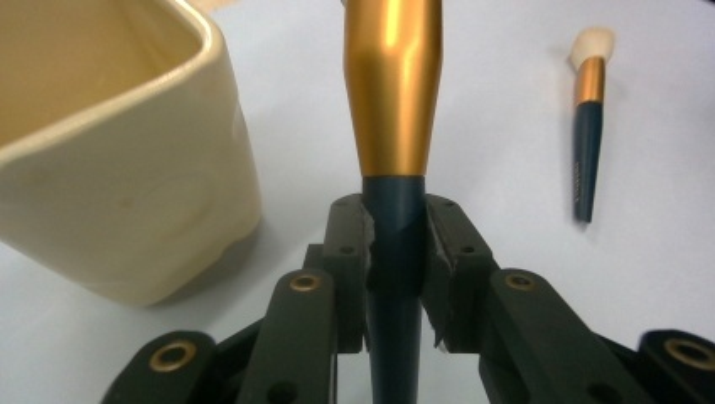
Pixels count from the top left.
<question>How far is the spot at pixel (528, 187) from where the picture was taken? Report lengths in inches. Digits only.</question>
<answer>9.0</answer>
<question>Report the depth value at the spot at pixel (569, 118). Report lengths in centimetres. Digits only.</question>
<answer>26.6</answer>
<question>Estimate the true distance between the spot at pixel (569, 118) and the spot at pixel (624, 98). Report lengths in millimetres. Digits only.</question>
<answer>62</answer>
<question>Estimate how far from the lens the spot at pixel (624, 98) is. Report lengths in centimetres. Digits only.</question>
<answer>28.5</answer>
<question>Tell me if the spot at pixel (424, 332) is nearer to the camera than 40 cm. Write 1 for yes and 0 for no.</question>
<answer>1</answer>
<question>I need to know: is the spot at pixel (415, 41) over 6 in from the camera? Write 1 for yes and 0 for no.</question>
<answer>0</answer>
